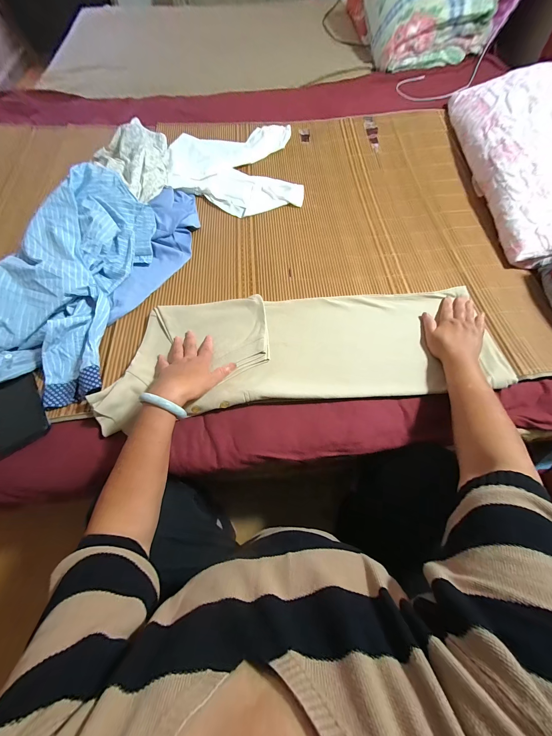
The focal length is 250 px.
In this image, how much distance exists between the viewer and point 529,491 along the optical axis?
27.1 centimetres

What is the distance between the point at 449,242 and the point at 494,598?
72.4cm

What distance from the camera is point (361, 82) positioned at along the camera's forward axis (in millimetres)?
976

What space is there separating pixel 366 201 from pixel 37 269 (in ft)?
2.64

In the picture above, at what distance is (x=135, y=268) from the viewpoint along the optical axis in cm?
57.8

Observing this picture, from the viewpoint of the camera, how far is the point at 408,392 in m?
0.47

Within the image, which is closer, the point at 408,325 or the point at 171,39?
the point at 408,325

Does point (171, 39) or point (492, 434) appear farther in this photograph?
point (171, 39)

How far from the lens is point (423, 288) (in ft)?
1.95

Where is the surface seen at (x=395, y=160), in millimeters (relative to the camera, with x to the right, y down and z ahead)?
(374, -648, 793)

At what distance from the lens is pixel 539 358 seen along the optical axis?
48.4cm

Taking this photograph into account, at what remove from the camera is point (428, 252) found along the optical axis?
25.29 inches

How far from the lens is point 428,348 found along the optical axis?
51.6cm

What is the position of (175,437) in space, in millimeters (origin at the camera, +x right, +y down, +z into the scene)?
(-178, 123, 449)

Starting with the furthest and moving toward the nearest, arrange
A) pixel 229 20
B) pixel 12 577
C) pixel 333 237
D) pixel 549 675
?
pixel 229 20 > pixel 12 577 > pixel 333 237 > pixel 549 675

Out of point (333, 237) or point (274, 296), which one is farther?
point (333, 237)

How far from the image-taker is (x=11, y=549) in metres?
0.75

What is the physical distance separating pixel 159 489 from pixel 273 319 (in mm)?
363

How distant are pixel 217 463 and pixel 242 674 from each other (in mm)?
270

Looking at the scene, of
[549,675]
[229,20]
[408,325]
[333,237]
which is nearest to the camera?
[549,675]

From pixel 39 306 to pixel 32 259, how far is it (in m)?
0.09

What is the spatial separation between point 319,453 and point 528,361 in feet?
1.44

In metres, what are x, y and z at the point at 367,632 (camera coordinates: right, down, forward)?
(0.071, 0.207, 0.198)
